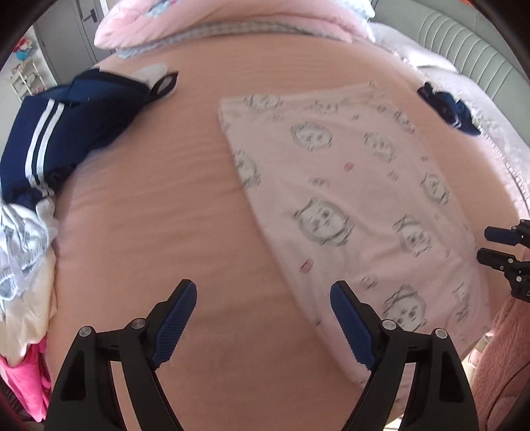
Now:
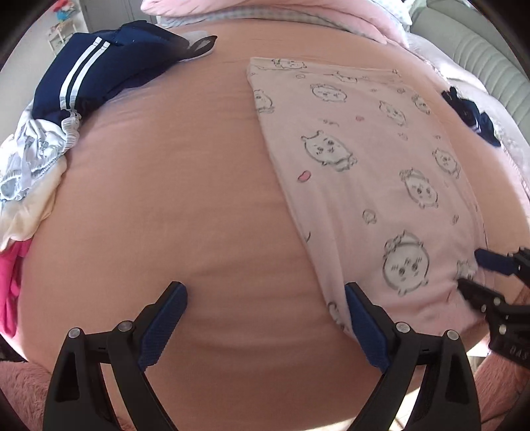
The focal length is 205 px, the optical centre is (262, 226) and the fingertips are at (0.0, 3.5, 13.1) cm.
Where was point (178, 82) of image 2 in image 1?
[147, 137]
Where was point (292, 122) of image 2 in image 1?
[281, 191]
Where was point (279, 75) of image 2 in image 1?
[256, 122]
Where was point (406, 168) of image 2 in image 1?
[399, 217]
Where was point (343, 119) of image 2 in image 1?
[333, 173]
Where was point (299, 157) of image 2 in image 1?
[297, 239]
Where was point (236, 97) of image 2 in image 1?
[214, 157]
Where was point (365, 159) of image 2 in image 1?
[360, 220]
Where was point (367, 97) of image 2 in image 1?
[351, 132]
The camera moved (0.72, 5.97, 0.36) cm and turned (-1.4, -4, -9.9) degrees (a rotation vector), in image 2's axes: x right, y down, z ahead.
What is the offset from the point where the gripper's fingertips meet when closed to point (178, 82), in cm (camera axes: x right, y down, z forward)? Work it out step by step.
In image 1: (147, 137)
Lens distortion: too large to triangulate
Estimated depth: about 20.8 cm
Right of the camera: about -11.3 cm
Down from the camera: about -19.2 cm
From the fingertips = (right, down, depth) - fingertips = (-11.3, -19.2, 20.8) - (0.0, 3.5, 13.1) = (-11.3, -22.7, 7.7) cm
Between the fingers? no
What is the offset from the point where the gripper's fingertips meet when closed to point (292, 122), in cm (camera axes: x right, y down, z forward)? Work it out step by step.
In image 1: (281, 191)
Lens distortion: too large to triangulate
Estimated depth: about 16.1 cm
Right of the camera: about 2.6 cm
Down from the camera: about -9.1 cm
From the fingertips = (right, down, depth) - fingertips = (2.6, -9.1, 16.1) - (0.0, 3.5, 13.1) = (2.6, -12.6, 3.0) cm
Between the fingers? no
